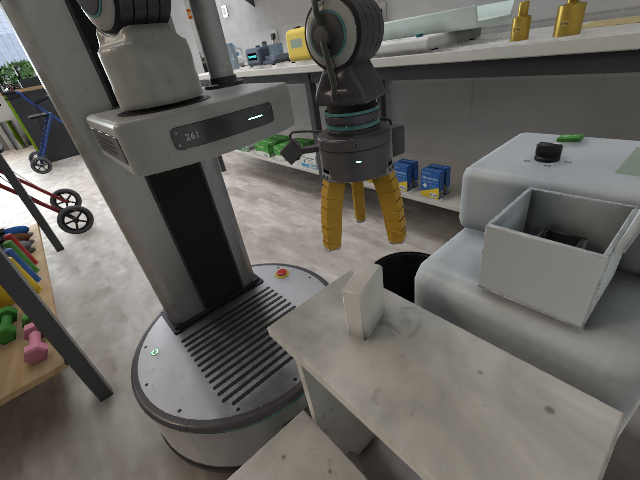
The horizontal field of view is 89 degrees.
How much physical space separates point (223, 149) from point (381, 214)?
1373 mm

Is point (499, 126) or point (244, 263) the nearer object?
point (244, 263)

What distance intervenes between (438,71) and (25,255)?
178.9cm

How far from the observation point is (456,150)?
1.80m

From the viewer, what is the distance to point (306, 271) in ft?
3.45

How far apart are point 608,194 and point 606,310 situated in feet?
0.47

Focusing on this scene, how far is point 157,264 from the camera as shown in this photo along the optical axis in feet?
2.64

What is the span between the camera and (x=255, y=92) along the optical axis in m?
0.54

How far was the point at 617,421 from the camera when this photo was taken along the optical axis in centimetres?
33.1

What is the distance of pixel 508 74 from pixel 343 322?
91.1cm

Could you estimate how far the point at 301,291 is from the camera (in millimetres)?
969

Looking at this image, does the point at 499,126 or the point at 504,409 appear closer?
the point at 504,409

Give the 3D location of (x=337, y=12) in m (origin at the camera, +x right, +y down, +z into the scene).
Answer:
(0.016, -0.208, 0.298)

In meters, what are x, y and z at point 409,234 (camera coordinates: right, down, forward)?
(0.439, -0.027, 1.596)

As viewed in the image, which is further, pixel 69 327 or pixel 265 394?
pixel 69 327

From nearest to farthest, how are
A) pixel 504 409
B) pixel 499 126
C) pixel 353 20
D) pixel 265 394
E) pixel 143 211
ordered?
1. pixel 353 20
2. pixel 504 409
3. pixel 265 394
4. pixel 143 211
5. pixel 499 126

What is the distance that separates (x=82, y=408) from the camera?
1030 millimetres

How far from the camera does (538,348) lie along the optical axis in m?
0.40

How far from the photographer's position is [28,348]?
0.93 metres

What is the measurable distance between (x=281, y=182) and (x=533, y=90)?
5.329 feet

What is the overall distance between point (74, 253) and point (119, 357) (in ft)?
3.73

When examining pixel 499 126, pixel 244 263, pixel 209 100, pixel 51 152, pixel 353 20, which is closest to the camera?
pixel 353 20

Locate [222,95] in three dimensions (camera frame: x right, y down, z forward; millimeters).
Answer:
(-168, -249, 562)
